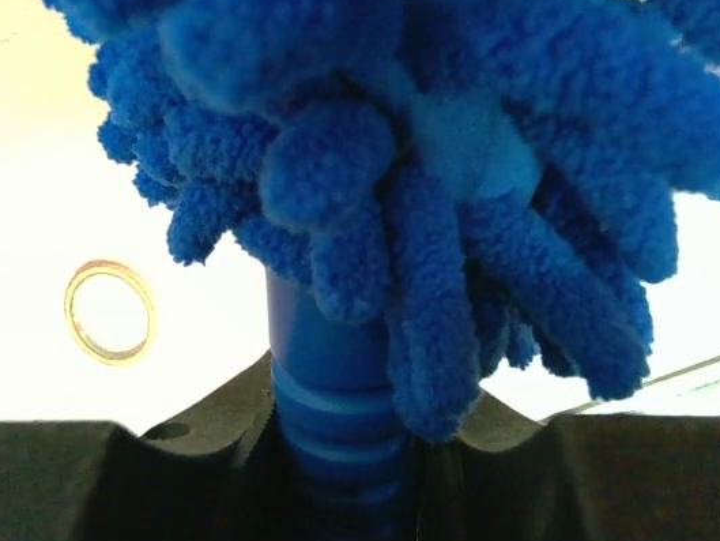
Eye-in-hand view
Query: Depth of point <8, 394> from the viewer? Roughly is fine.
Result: 21 in.
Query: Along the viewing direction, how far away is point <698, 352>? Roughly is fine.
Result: 15 in.
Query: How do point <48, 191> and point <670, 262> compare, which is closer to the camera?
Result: Point <670, 262>.
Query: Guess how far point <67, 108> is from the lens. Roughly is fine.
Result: 17 in.
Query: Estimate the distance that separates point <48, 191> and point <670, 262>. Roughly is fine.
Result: 20 in.
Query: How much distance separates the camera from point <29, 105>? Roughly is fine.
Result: 18 in.
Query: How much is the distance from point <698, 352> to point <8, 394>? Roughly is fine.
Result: 24 in.
